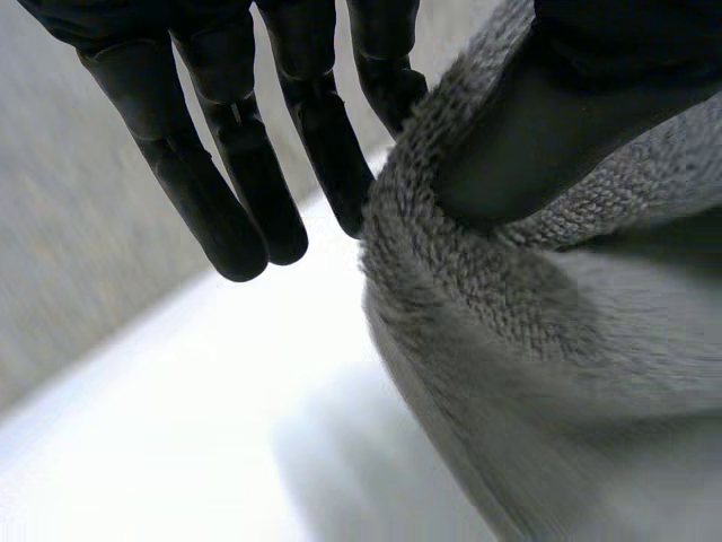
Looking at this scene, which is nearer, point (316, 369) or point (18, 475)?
point (316, 369)

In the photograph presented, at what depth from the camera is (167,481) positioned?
297 mm

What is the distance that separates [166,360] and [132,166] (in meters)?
0.292

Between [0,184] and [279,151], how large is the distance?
355mm

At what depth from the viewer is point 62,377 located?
1.941 feet

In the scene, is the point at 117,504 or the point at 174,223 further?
the point at 174,223

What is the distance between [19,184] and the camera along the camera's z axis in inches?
21.34

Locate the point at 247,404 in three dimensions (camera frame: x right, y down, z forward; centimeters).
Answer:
(-8.5, 9.7, 33.0)

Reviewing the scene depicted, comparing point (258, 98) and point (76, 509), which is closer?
point (76, 509)

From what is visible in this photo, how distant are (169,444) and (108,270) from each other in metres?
0.370

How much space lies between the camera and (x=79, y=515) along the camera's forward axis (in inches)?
12.26

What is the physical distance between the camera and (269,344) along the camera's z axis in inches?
15.26

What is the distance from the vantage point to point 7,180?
0.536m

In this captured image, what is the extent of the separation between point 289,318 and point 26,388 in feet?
1.453

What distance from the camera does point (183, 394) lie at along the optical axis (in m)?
0.383

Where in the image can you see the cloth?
[542,338]

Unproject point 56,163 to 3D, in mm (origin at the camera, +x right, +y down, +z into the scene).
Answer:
(-386, -141, 555)

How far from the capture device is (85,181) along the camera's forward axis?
0.573 m
